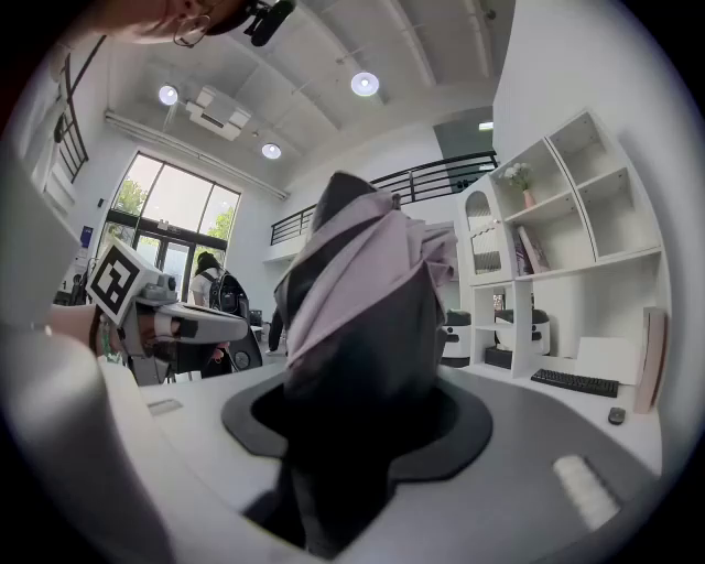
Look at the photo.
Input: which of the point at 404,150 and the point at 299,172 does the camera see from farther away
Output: the point at 299,172
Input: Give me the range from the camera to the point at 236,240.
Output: 4.08m
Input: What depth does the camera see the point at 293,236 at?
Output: 4.43m
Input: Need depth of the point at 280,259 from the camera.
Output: 4.54m
